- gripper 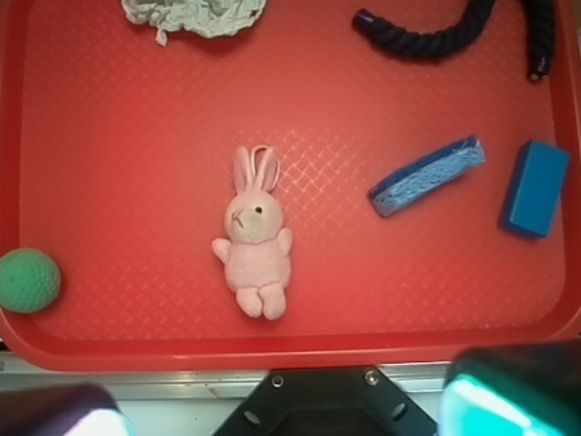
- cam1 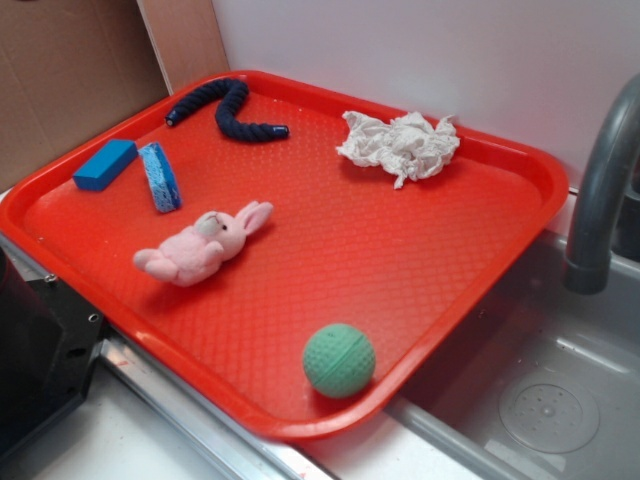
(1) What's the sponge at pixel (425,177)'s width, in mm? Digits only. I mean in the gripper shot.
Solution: 21
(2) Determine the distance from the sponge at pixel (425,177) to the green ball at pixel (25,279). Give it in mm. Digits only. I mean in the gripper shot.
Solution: 253
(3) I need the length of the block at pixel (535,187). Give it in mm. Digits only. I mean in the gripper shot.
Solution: 64
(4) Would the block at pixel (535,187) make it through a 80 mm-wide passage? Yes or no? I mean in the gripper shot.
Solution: yes
